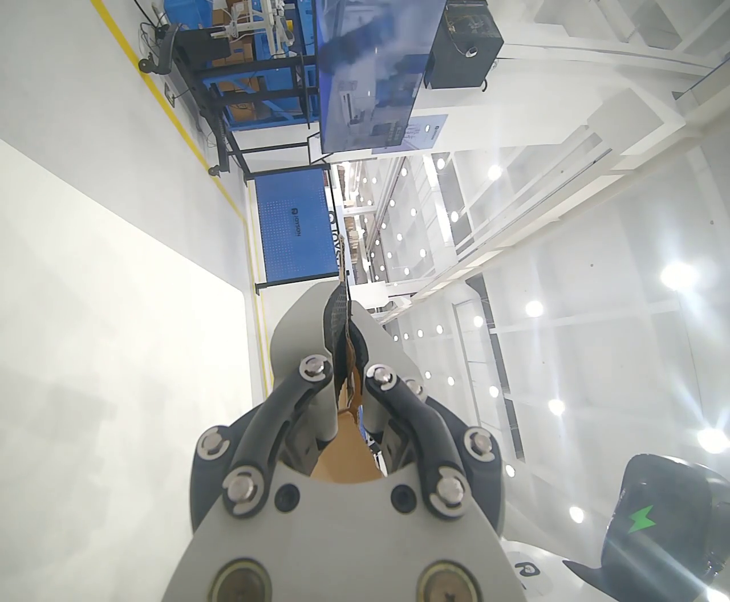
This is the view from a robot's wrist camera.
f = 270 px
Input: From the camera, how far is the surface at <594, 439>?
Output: 3677 millimeters
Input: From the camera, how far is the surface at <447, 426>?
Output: 78 millimeters
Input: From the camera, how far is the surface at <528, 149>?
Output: 3994 millimeters
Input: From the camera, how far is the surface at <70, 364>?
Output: 254 millimeters
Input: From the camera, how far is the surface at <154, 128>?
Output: 1542 millimeters
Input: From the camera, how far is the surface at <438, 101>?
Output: 2893 millimeters
